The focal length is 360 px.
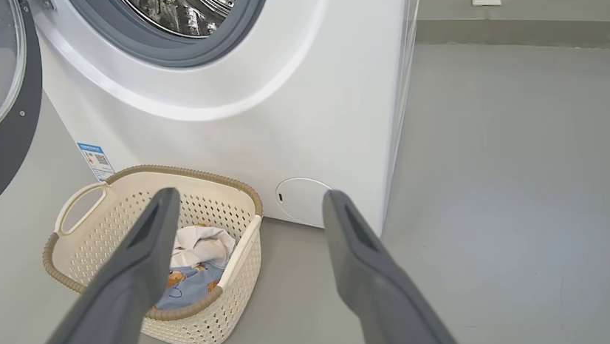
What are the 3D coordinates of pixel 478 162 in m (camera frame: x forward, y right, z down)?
(0.697, 0.298, -0.019)

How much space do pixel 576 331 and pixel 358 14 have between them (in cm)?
43.3

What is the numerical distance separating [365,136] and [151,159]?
367 millimetres

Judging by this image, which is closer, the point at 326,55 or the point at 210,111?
the point at 326,55

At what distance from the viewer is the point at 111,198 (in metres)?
0.545

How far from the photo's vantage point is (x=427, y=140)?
755 millimetres

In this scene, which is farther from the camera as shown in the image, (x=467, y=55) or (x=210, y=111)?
(x=467, y=55)

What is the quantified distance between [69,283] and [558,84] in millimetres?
1006

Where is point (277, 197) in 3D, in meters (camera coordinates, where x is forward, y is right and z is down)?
(0.564, -0.043, 0.039)

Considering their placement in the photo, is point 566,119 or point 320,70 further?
point 566,119

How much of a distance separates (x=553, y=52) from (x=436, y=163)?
0.549m

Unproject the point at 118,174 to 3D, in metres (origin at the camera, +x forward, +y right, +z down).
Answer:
(0.551, -0.299, 0.007)

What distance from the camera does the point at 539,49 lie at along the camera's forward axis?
0.998 metres

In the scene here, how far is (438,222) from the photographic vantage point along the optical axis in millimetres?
604

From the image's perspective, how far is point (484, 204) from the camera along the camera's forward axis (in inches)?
24.59

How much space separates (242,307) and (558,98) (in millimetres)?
767

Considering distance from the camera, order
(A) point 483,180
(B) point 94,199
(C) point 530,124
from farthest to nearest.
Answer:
(C) point 530,124 > (A) point 483,180 > (B) point 94,199

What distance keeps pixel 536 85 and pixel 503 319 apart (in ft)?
1.940

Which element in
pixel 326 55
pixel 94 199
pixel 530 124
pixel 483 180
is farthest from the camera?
pixel 530 124

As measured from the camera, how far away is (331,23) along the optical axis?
36.0 cm

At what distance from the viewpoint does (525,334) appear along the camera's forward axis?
0.475 m

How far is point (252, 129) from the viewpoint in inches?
19.13

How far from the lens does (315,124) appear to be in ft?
1.471
